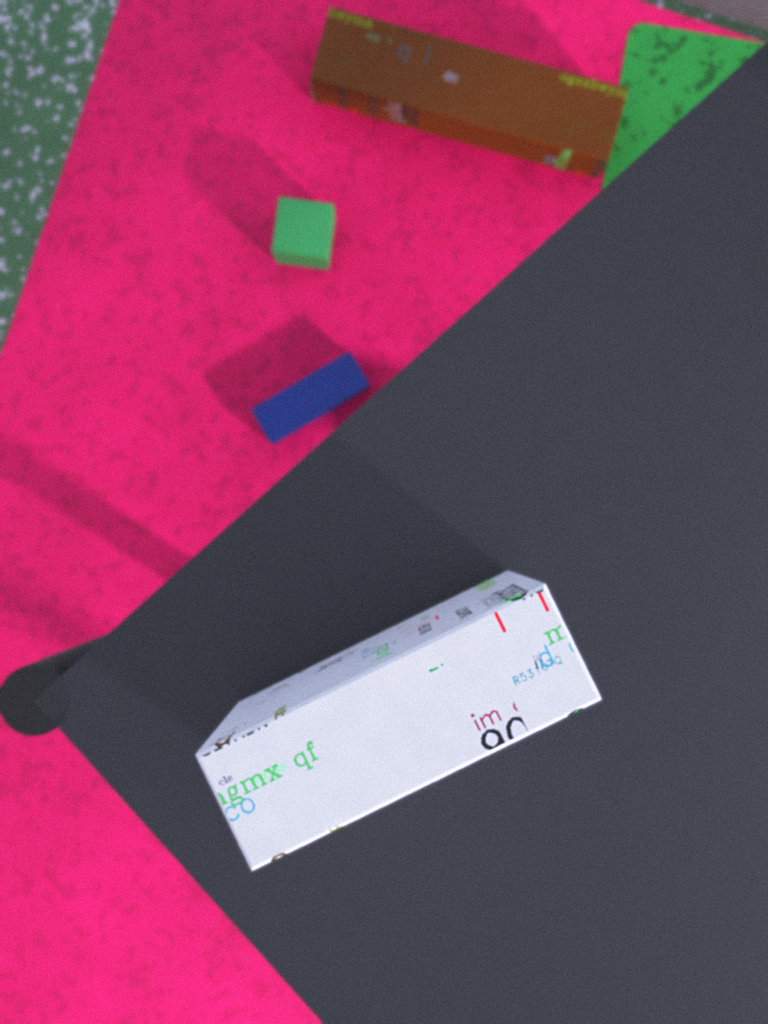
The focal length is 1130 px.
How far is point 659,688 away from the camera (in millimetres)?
315

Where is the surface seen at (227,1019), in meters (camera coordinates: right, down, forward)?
(-0.099, 0.322, 0.717)

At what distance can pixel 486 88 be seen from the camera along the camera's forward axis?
0.69 m

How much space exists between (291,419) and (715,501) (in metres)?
0.42

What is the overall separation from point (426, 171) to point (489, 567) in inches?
18.55

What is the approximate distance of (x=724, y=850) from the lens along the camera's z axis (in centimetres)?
31.4

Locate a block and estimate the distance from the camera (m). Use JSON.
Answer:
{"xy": [303, 233], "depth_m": 0.690}

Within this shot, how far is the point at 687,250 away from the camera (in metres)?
0.32

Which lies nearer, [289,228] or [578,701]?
[578,701]

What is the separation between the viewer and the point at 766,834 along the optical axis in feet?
1.03

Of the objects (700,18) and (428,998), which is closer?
(428,998)

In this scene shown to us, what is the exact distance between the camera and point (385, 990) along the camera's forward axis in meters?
0.31

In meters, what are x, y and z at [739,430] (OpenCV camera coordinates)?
(0.099, -0.023, 0.316)

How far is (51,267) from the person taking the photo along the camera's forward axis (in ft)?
2.37

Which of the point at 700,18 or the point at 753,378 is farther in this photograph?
the point at 700,18

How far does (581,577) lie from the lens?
1.034 feet

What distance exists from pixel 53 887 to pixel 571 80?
0.60 meters

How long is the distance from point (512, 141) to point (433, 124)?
2.00 inches
